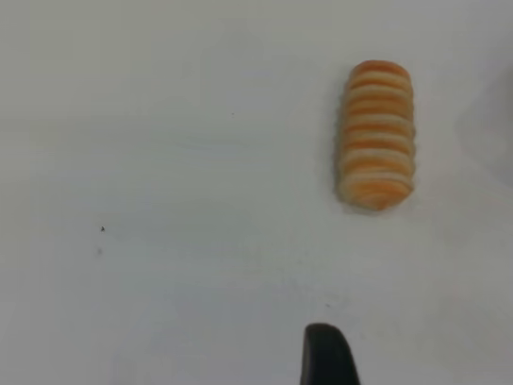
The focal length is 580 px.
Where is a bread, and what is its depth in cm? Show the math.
Location: (377, 132)
Edges: (337, 135), (414, 135)
Apparent span = 414 - 337 = 77 px
Actual span ~ 6.5 cm
Distance = focal length * actual span / apparent span = 580 * 6.5 / 77 = 49.0 cm
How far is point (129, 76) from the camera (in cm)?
54.4
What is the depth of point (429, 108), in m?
0.55
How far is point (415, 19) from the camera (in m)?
0.59
